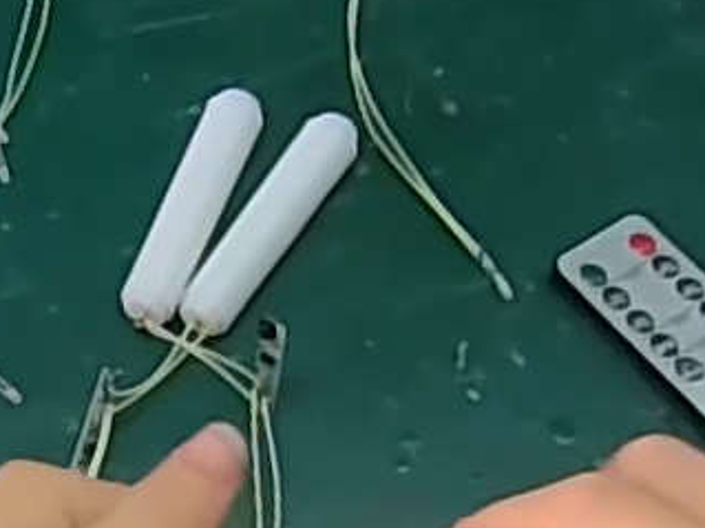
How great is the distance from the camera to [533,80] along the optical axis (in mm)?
487

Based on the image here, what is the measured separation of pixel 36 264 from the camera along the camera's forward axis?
41.2cm

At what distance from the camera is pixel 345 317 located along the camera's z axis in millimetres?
415

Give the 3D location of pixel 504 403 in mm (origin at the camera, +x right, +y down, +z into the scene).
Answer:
(44, 42, 412)

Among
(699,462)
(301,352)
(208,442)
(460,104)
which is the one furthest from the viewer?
(460,104)

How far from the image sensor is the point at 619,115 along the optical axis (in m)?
0.480

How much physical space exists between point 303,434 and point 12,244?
0.373 ft

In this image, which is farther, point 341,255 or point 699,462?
point 341,255

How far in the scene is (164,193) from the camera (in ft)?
1.396

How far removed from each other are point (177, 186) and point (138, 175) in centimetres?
2.1

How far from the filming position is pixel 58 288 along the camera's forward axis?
40.8 cm

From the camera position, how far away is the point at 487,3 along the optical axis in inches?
20.01

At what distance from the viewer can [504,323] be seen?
1.397 ft

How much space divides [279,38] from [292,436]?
164 mm

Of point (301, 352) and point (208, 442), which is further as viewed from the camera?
point (301, 352)

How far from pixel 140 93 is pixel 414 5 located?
0.112 meters

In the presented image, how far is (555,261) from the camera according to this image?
1.431 feet

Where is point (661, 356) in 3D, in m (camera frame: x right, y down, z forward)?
(0.091, 0.028, 0.421)

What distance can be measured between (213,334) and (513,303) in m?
0.097

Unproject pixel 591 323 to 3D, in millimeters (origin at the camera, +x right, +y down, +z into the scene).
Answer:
(72, 18, 428)

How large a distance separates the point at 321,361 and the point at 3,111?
14.3 centimetres

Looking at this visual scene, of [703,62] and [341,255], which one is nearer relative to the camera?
[341,255]

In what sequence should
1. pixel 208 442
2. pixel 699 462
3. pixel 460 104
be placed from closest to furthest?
1. pixel 699 462
2. pixel 208 442
3. pixel 460 104
